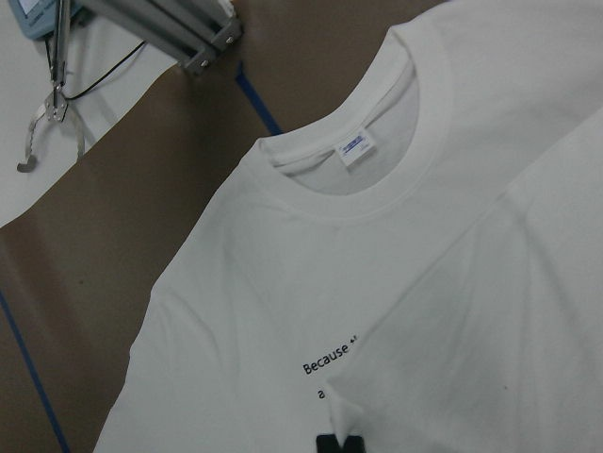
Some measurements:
Q: Estimate the distance from the camera to the spot at (571, 230). I need it in mm.
A: 294 millimetres.
Q: Compute the depth of the spot at (402, 142) in camera coordinates. I need it in mm.
A: 347 millimetres.
Q: Can you tell if the spot at (178, 141) is more than 700 millimetres away from the camera?
A: Nope.
Q: Quick check: how far is the spot at (514, 430) from the spot at (571, 230) in mm?
A: 136 millimetres.
Q: What depth would a depth sensor at the camera report for the spot at (514, 430) in mm?
A: 249 millimetres.
Q: What is the depth value of the spot at (181, 196) in mm?
A: 427 millimetres.
